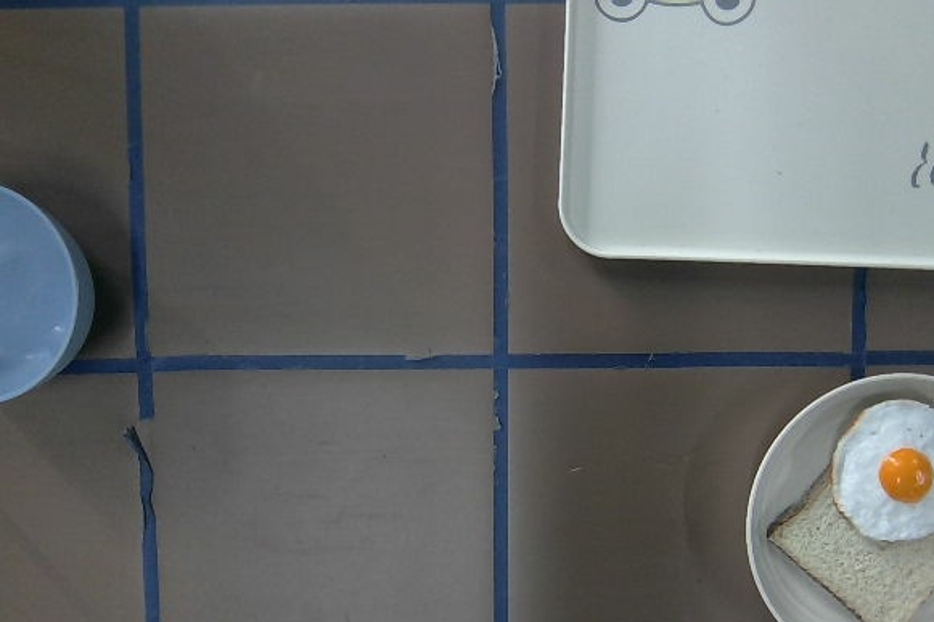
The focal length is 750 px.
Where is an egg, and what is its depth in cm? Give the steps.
Pixel: (902, 465)
Opposite edges: (902, 401), (902, 539)
Size in the image = 539 − 401 = 138 px
Actual size ≈ 9.0 cm
Depth = focal length × actual size ÷ size in the image = 750 × 9.0 ÷ 138 = 48.9 cm
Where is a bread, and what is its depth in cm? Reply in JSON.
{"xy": [884, 579], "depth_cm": 49.3}
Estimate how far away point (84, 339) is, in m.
0.482
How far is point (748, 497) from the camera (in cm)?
51.1
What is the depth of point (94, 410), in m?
0.507
